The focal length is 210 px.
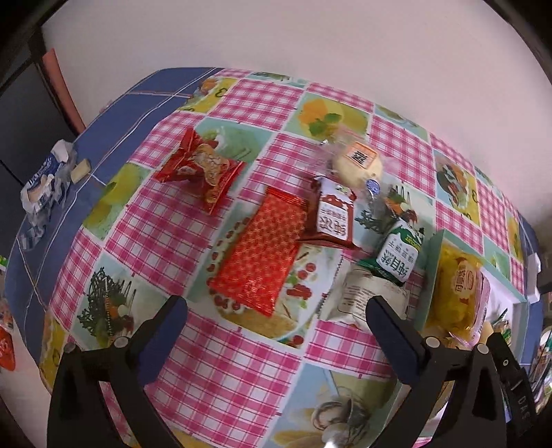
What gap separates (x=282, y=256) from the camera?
188 millimetres

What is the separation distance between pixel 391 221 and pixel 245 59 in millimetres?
421

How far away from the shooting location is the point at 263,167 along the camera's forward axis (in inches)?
9.48

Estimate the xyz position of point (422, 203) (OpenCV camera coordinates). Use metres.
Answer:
(0.198, -0.046, 0.234)

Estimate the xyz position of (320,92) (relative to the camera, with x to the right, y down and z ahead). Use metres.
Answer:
(0.079, -0.254, 0.303)

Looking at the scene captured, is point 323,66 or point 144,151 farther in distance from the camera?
point 323,66

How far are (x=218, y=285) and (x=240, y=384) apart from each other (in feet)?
0.302

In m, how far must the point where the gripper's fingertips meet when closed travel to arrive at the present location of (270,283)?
0.049

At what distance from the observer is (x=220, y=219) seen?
0.212 m

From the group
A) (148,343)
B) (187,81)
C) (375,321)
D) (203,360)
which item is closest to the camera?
(148,343)

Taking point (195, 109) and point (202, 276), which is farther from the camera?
point (195, 109)

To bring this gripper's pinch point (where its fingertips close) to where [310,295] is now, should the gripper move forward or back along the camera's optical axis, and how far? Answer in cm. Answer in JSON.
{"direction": "forward", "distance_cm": 5.5}

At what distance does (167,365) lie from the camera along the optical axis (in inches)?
5.95

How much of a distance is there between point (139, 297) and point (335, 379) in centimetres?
20.2

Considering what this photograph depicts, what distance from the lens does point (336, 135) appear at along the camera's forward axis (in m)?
0.218

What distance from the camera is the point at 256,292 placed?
0.176 metres

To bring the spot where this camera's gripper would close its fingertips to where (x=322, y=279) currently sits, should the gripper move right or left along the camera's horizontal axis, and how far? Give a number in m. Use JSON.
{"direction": "right", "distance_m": 0.045}

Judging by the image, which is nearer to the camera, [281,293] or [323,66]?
[281,293]

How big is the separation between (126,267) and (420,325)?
0.984 feet

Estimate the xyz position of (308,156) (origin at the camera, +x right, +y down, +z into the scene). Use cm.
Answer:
(4.2, -10.0, 25.0)

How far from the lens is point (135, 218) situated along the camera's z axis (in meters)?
0.207

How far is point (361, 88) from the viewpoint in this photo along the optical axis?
0.297 m

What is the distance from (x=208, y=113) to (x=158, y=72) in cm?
34.2

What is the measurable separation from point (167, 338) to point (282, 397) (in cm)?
13.0

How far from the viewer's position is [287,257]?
0.188 metres

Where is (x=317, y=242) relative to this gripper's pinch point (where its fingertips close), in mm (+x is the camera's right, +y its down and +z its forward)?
(36, -30, 48)

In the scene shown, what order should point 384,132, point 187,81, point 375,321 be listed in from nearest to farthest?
1. point 375,321
2. point 384,132
3. point 187,81
